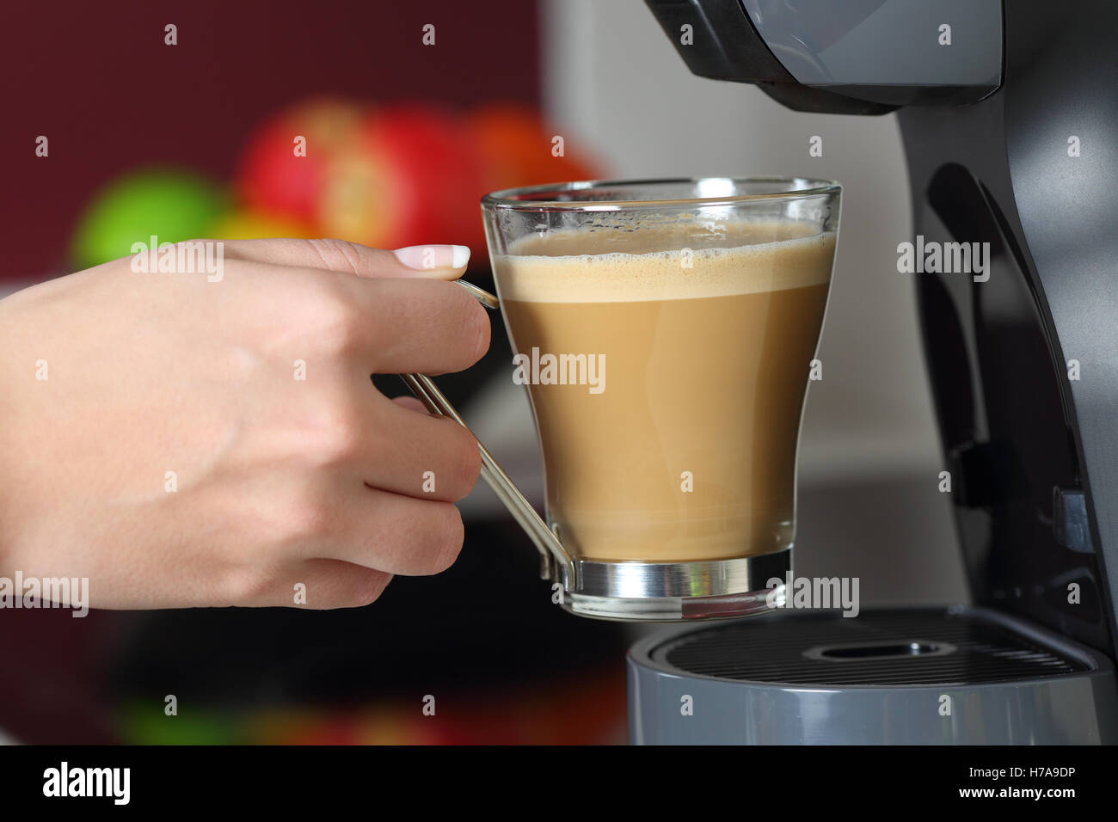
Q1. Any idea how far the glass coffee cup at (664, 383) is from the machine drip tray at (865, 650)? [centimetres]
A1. My estimate is 7.9 centimetres.

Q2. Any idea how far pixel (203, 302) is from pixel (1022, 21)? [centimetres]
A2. My estimate is 17.2 centimetres.

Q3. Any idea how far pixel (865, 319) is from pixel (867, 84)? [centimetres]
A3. My estimate is 25.1 centimetres.

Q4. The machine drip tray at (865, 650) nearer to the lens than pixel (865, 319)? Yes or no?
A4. Yes.

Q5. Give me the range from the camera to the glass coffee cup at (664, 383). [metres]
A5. Depth: 0.384 metres.

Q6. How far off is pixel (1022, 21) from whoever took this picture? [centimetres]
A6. 36.4 centimetres.

